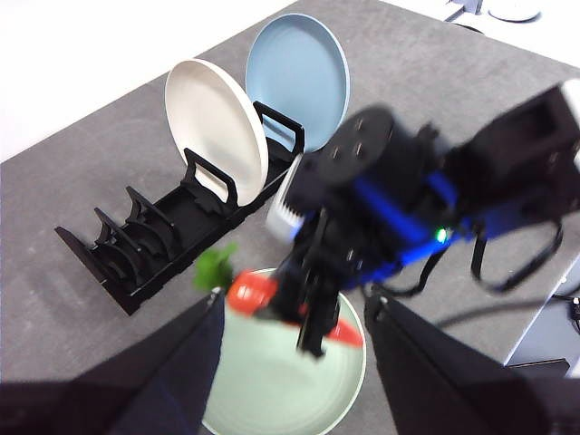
What move in the gripper's own frame would carry the fingertips to the plate at (272,381)? Answer: left by 0.026 m; down by 0.250 m; forward by 0.242 m
What is the depth value of the carrot at (258,294)? Answer: 0.288 m
The gripper must shift which way to line up with the carrot at (258,294), left or right? Answer: left
